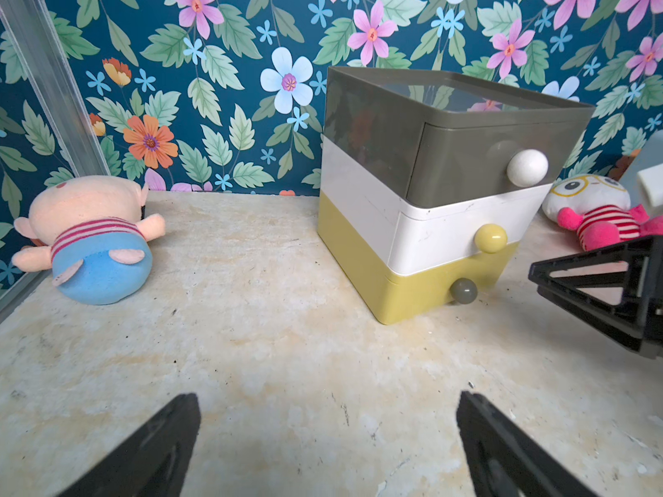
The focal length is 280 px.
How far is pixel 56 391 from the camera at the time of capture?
24.3 cm

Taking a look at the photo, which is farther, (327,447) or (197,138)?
(197,138)

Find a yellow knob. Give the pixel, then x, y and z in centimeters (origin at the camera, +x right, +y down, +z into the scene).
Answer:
(490, 238), at (15.5, -0.9, 27.0)

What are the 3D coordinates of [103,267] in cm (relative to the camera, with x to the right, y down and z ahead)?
(-23.4, 1.8, 28.7)

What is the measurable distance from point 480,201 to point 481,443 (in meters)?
0.222

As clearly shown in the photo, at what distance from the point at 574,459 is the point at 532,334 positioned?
12.6cm

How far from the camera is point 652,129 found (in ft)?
1.793

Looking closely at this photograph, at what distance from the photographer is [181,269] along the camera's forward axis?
0.367 metres

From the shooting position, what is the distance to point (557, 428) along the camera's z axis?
25.0 cm

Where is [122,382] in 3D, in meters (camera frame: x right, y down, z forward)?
(-0.189, 0.113, 0.253)

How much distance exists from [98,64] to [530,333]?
71.3 cm

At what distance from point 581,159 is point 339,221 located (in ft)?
1.877

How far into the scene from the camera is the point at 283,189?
0.571 meters

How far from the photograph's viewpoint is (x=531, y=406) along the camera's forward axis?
263mm

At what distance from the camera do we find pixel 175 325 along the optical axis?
30.1 cm

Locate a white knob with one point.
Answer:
(527, 167)

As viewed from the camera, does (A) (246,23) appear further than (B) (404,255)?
Yes

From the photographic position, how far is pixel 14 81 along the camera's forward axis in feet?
1.279

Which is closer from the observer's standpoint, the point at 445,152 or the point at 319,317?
the point at 445,152
